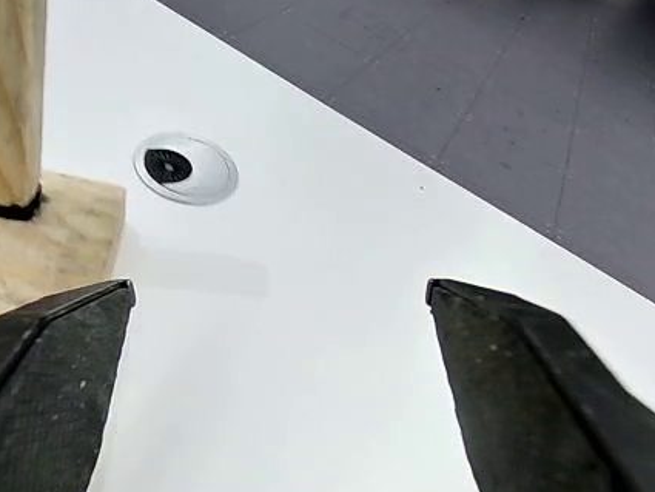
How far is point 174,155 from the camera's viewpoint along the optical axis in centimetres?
26.9

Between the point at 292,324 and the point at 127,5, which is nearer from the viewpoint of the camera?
the point at 292,324

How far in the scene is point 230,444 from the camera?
0.177 m

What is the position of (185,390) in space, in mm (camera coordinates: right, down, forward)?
(-58, 59, 184)

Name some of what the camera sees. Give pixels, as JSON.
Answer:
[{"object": "round cable grommet", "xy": [185, 167]}]

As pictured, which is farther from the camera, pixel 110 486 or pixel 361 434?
pixel 361 434

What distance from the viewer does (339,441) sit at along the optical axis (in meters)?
0.195

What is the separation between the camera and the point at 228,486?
0.167 meters

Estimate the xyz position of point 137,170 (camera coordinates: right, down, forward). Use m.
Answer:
(-0.104, -0.041, 0.250)

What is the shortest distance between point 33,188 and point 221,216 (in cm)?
9.0

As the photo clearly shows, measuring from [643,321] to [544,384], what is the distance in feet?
1.032

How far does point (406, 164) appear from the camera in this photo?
13.62 inches

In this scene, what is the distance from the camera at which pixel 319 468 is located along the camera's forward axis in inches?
7.26

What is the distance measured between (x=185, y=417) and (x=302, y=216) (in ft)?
0.442

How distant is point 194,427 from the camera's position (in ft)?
0.577

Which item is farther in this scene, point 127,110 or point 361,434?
point 127,110

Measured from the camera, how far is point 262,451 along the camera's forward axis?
180 millimetres

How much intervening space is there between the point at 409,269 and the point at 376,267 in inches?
0.84
